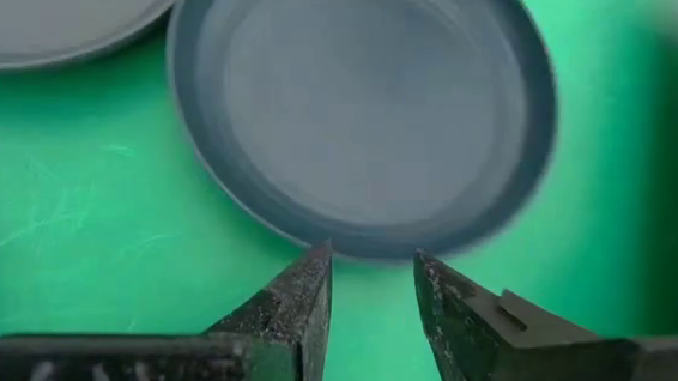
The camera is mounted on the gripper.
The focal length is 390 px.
**Question:** Compute the depth of the spot at pixel <387, 176> in camera coordinates.
**Answer:** 0.20 metres

**Question:** Are the camera and the spot at pixel <391, 211> separated by more than 0.42 metres? Write 1 for yes and 0 for no.
**Answer:** 0

**Question:** Compare the spot at pixel <237, 314> with the spot at pixel <60, 116>: which one is closer to the camera?
**Answer:** The spot at pixel <237, 314>

**Question:** Say how far the spot at pixel <237, 314> is from the spot at pixel <371, 88>.
**Answer:** 0.17 metres

**Question:** What's the distance to the spot at pixel <371, 88> from the camera position?
**Answer:** 0.21 metres

